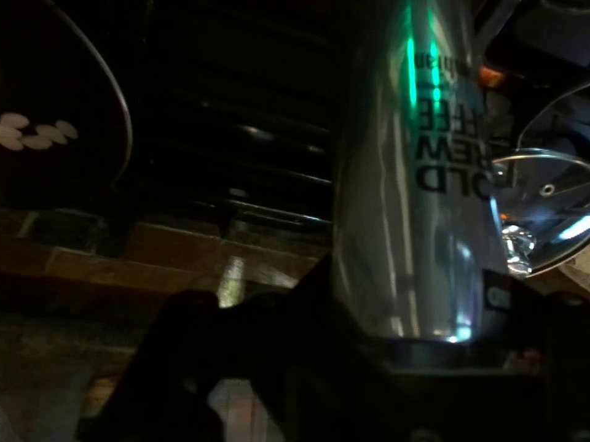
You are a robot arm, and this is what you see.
Looking through the camera, pixel column 422, row 423 is about 71mm away.
The camera is separated from pixel column 126, row 135 by 261mm.
The estimated depth of pixel column 158, row 281 from the camera is 422mm.
In camera coordinates, pixel column 514, row 164 has a depth of 342mm.
The range from the camera to pixel column 236, row 260 is 456mm.
Of pixel column 116, row 315 and pixel column 241, row 231, the more remote from the camera is pixel column 241, row 231.
